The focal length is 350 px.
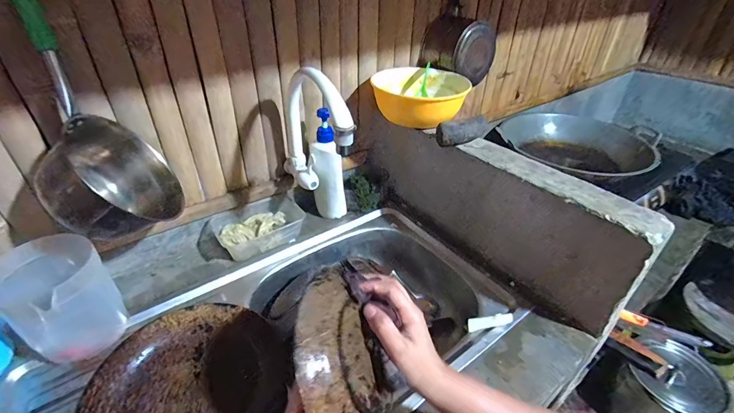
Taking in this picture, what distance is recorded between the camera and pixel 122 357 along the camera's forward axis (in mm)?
379

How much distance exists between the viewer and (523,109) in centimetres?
123.3

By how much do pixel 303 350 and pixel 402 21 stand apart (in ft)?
2.433

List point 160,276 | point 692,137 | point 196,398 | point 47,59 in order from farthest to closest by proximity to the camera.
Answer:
1. point 692,137
2. point 160,276
3. point 47,59
4. point 196,398

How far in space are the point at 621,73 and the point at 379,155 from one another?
151.2cm

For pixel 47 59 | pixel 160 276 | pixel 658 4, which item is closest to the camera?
pixel 47 59

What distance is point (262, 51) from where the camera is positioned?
2.088ft

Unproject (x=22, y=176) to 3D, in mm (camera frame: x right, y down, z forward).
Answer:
(-504, -43, 512)

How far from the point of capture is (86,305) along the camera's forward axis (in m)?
0.514

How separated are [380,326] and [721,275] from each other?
4.917 ft

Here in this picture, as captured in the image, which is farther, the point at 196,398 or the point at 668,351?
the point at 668,351

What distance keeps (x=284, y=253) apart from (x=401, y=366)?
1.406ft

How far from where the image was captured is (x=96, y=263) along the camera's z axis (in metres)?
0.518

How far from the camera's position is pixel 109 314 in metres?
0.545

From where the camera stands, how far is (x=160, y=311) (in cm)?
59.4

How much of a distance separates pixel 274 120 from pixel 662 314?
5.081 feet

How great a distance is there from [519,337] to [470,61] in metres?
0.593

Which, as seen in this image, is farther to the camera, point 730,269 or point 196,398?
point 730,269

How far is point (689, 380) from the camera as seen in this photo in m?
1.183

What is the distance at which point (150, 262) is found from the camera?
2.220ft

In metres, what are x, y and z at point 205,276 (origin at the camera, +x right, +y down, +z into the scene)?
(-0.305, 0.133, 0.658)

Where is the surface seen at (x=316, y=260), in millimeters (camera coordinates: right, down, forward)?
(-109, 116, 755)

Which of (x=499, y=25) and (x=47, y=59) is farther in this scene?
(x=499, y=25)
